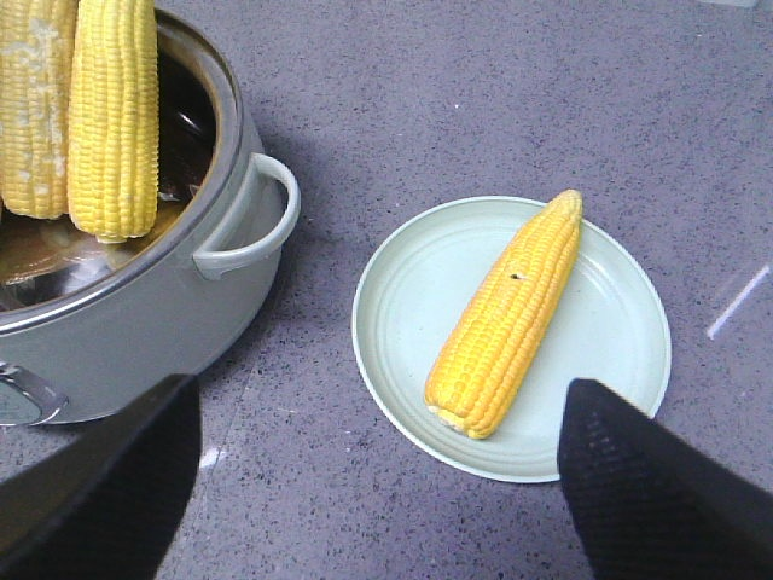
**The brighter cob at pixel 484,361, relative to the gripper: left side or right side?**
right

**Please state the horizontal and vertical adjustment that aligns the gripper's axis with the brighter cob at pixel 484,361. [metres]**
right 0.056 metres; down 0.099 metres

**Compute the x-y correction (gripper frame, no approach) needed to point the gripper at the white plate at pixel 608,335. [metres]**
right 0.144 metres; down 0.109 metres

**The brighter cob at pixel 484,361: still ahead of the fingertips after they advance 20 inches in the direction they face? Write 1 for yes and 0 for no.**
0

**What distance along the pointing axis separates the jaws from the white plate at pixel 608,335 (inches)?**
9.7 inches

